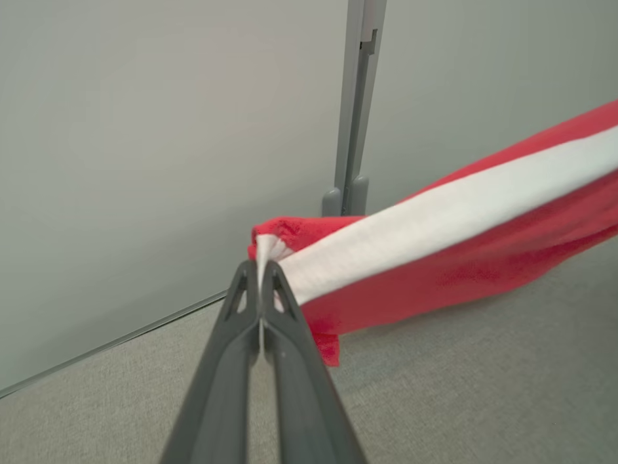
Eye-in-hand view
| distance camera to the surface at (8, 148) (centimeters) | 31.6 |
| distant one of the surface at (69, 390), the surface at (91, 325) | surface at (91, 325) |
| range offset the surface at (537, 310) behind the surface at (4, 440) (centimeters) | 10.1 |
| estimated depth of the surface at (23, 208) (centimeters) | 35.7 |
| camera-to-surface at (21, 42) distance (centimeters) | 27.8 |
| spatial distance the surface at (21, 42) to the surface at (69, 390) (centimeters) | 33.2 |
